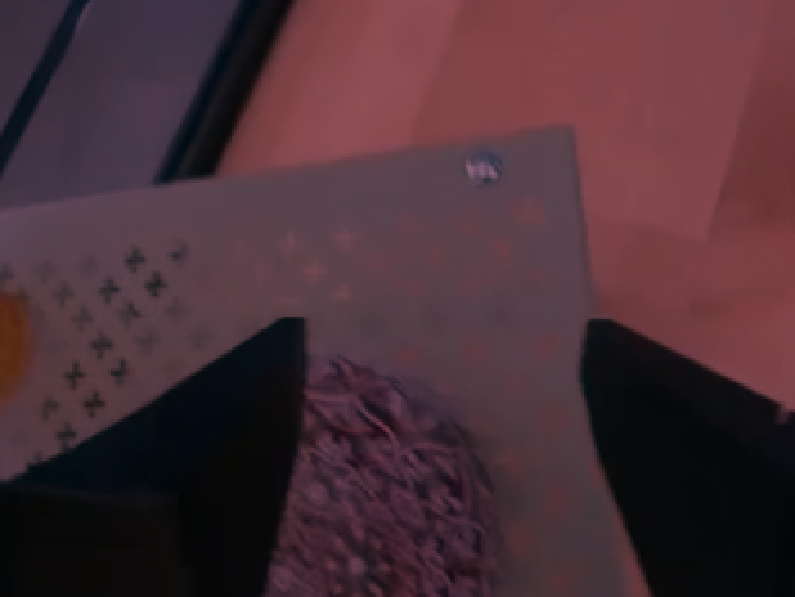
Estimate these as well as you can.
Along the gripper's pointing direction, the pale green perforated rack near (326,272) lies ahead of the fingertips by 7 cm.
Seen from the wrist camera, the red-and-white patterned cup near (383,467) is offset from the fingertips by 1 cm to the left.
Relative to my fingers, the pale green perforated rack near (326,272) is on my left.
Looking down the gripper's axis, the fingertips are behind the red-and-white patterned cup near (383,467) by 3 cm.
